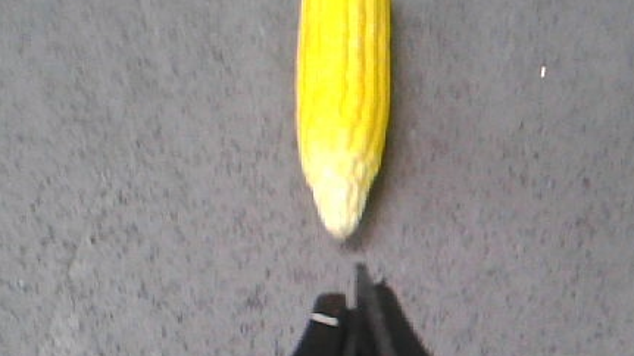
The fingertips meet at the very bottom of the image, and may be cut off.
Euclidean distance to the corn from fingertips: 23.6 centimetres
